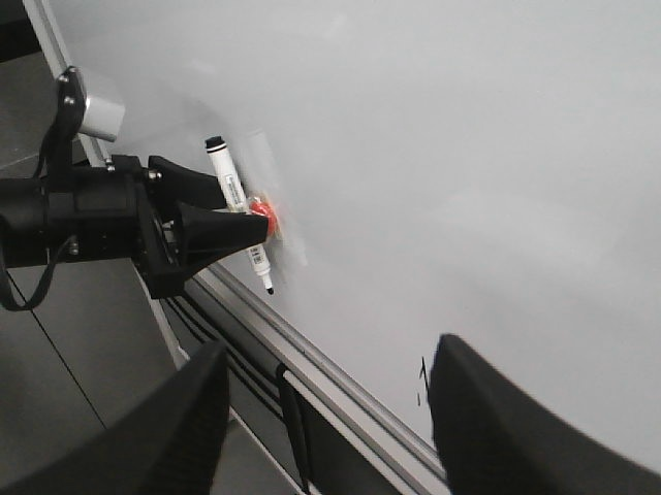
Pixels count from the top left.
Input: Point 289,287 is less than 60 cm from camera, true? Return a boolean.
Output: true
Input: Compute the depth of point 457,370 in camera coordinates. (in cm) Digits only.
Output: 9.6
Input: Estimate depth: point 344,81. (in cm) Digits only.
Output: 26.3
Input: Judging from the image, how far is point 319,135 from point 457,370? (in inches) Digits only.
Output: 8.8
